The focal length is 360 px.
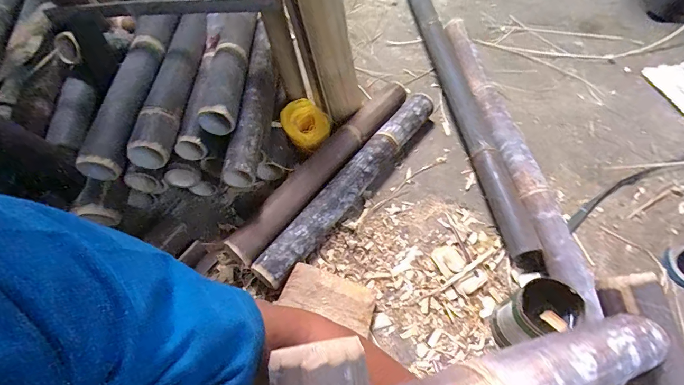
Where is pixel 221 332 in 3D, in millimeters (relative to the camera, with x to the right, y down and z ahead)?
(-79, 92, 237)

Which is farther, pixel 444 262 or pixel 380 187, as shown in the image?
pixel 380 187

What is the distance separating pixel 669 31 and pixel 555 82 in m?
0.434

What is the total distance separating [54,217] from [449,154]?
2.686ft

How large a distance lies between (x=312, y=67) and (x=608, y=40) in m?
0.944

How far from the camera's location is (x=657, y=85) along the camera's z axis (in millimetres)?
988

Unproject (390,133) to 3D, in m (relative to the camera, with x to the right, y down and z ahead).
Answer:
(0.112, -0.138, 0.839)

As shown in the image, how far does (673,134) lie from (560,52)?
382 mm

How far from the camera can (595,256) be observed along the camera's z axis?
0.726 meters

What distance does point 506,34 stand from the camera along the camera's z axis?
45.73 inches

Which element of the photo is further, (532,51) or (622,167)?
(532,51)

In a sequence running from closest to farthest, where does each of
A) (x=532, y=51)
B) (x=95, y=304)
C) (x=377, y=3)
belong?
1. (x=95, y=304)
2. (x=532, y=51)
3. (x=377, y=3)

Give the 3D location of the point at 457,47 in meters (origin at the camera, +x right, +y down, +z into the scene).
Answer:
(0.335, -0.421, 1.050)

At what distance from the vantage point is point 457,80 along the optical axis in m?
0.987

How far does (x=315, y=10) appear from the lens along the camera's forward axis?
70.6 cm

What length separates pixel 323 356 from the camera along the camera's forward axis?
0.226 meters

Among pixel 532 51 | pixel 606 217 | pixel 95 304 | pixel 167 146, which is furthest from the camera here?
pixel 532 51

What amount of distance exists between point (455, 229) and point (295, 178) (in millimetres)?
358

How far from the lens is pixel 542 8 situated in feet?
4.114

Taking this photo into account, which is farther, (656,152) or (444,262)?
(656,152)

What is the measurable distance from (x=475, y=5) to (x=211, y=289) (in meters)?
1.355

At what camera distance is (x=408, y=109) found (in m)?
0.878

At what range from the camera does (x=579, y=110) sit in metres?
0.953
